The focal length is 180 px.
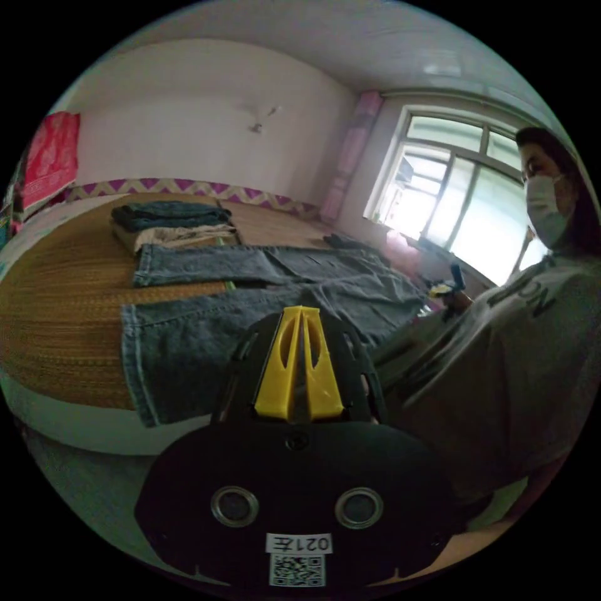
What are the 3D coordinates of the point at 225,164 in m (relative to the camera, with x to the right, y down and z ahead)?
(-0.931, -1.639, 1.559)

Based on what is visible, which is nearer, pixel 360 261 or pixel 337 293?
pixel 337 293

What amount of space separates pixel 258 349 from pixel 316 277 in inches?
21.55

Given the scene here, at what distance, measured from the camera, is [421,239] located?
165.2cm

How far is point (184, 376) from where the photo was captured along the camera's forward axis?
0.656 ft

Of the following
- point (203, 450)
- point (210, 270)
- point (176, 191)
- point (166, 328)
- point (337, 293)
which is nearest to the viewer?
point (203, 450)

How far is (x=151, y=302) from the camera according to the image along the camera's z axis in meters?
0.259

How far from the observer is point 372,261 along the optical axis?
1.063 meters

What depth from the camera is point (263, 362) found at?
0.260 feet

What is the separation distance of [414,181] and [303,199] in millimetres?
1560

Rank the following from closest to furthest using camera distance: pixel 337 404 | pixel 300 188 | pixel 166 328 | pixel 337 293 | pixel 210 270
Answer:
pixel 337 404 → pixel 166 328 → pixel 210 270 → pixel 337 293 → pixel 300 188

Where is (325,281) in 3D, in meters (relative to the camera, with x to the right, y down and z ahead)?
(0.069, -0.081, 0.591)

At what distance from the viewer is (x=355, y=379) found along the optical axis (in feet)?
0.236

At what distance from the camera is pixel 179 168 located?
131.3 centimetres

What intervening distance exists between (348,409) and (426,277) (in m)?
1.980

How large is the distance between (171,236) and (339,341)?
2.043 ft

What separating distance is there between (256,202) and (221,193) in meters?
0.478

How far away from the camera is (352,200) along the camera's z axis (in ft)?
7.024

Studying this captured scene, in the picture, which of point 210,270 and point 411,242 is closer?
point 210,270

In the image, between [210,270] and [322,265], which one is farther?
[322,265]

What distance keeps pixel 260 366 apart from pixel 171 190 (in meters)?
2.408

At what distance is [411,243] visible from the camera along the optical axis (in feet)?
5.148

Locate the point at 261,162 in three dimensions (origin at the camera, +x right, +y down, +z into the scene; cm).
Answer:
(-53.2, -177.6, 174.5)
